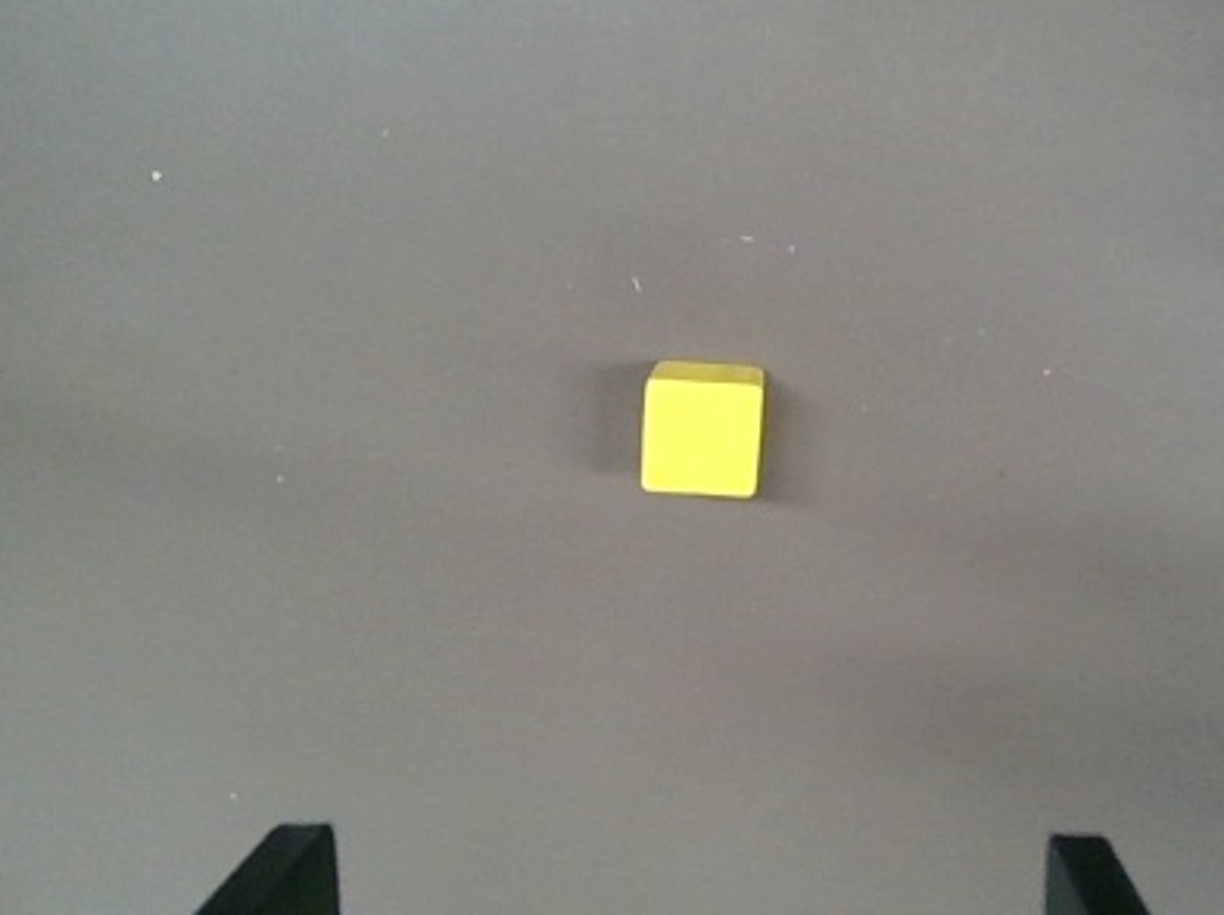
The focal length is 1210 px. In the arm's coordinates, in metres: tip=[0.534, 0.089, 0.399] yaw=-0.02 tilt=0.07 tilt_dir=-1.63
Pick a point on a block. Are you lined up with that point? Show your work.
Block: pixel (705, 431)
Where the gripper would land: (752, 407)
Offset right in the picture ≈ -0.020 m
Offset up in the picture ≈ -0.010 m
Picture right, in the arm's axes = (cos(yaw), sin(yaw)) = (cos(-0.02), sin(-0.02)) = (1.000, -0.020)
Picture up, in the arm's axes = (-sin(yaw), cos(yaw)) = (0.020, 1.000)
Move = offset right × picture right + offset up × picture up = -0.020 × (1.000, -0.020) + (-0.010) × (0.020, 1.000) = (-0.020, -0.010) m
Goal = tip + move = (0.534, 0.089) + (-0.020, -0.010) = (0.514, 0.079) m
Distance to move = √((-0.020)² + (-0.010)²) = 0.022 m
Lined up (within 0.02 m)? 0.022 ≥ 0.02, so no
